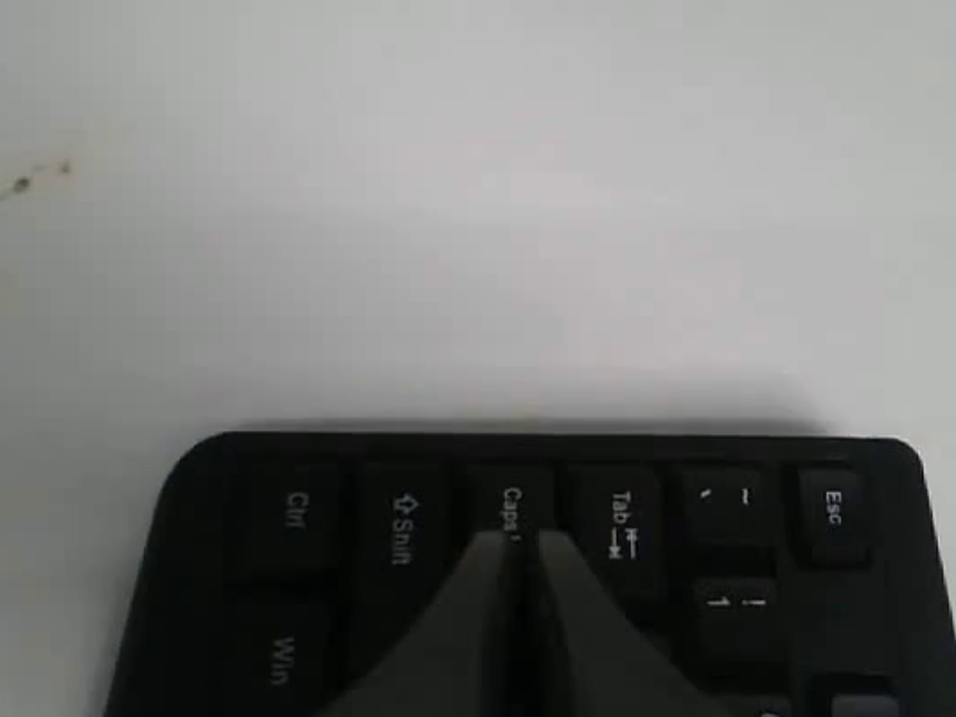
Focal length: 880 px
How far ahead of the fingertips is the keyboard at <766, 541>, measured along the gripper's pointing direction? Reply in plain English. The forward distance from the fingertips along the gripper's pointing direction to the keyboard at <766, 541> is 1.3 inches.
Follow the gripper's pointing line: does it get within 0.7 inches of the keyboard at <766, 541>? (yes/no) No.
